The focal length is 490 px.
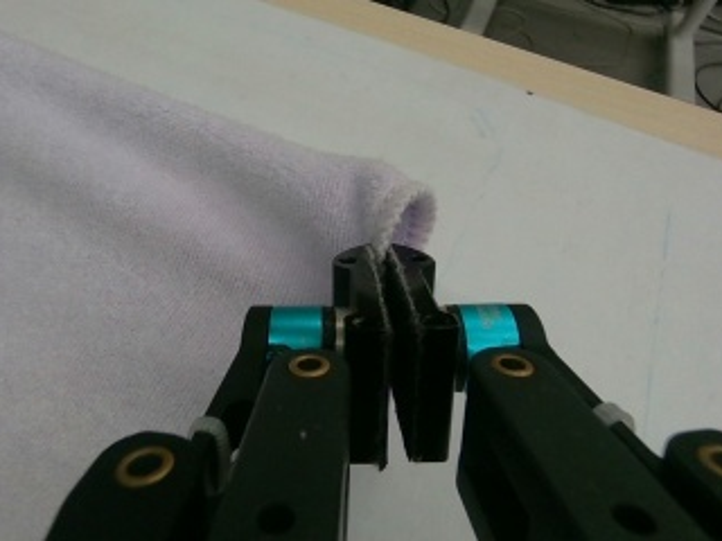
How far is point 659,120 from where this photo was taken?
0.846 feet

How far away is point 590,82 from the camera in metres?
0.282

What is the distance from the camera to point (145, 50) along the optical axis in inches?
9.19

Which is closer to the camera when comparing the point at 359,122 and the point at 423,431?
the point at 423,431

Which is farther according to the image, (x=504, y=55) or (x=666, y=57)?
(x=666, y=57)

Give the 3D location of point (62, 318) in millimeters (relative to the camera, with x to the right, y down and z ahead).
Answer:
(-93, 15, 147)

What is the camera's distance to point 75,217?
163 mm

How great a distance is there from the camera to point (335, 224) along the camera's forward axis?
0.433 ft

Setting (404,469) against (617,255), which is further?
(617,255)

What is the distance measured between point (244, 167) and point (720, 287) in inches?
6.88

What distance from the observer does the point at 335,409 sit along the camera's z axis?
6.2 centimetres

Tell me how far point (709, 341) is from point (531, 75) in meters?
0.165

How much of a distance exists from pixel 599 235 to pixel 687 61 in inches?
62.45

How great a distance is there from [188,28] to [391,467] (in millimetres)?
235

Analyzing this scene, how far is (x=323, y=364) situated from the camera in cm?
7.1

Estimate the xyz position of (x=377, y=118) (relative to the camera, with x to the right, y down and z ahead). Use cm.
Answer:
(0.7, -6.9, 22.2)

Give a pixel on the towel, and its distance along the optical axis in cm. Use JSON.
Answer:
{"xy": [80, 204], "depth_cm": 16.3}

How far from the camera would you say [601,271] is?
18.4 cm
